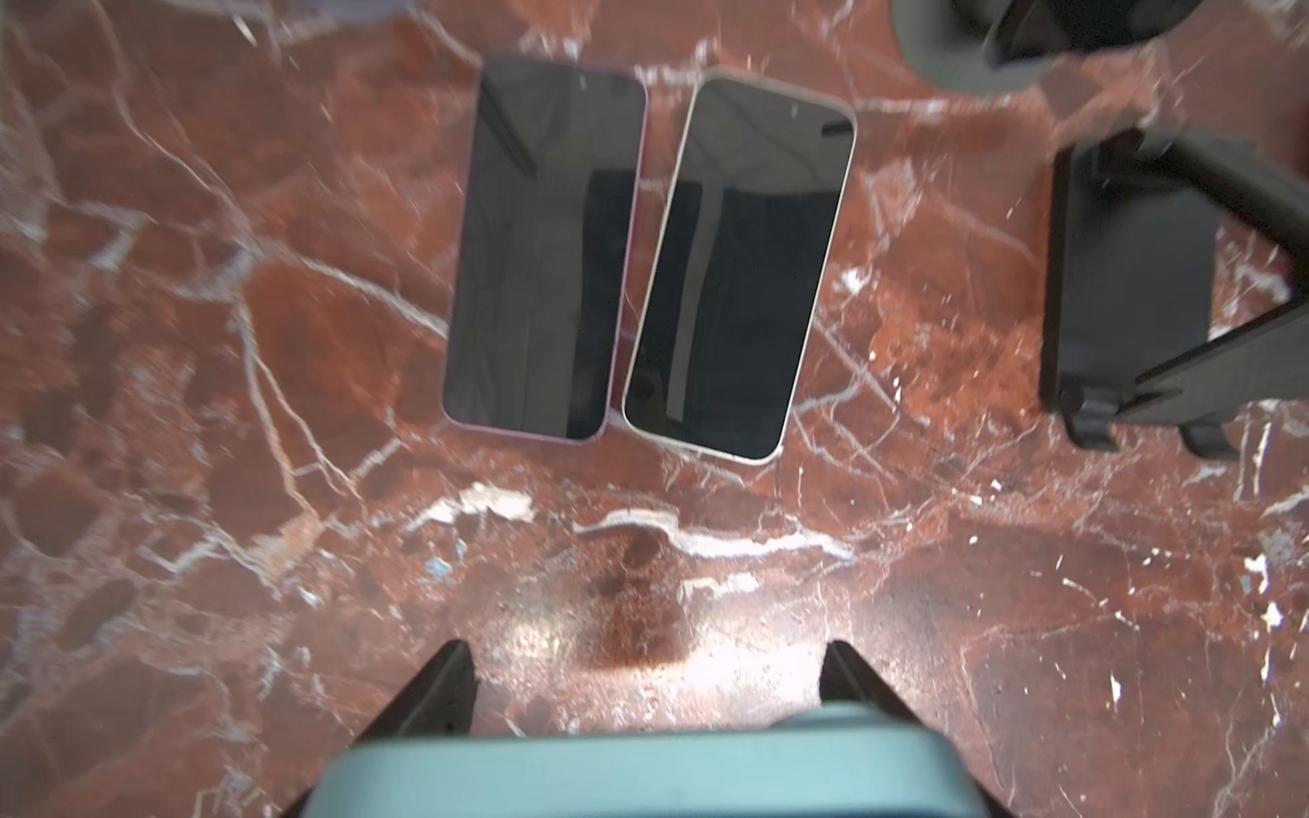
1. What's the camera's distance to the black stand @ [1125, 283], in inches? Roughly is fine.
8 inches.
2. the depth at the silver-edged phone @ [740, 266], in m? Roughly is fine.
0.20 meters.
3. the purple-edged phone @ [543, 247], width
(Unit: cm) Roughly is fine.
7 centimeters.
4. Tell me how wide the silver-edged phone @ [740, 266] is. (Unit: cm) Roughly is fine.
7 centimeters.
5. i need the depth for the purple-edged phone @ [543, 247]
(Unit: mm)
194 millimeters.
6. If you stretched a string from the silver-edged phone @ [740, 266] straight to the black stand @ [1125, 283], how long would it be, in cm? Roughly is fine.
18 centimeters.
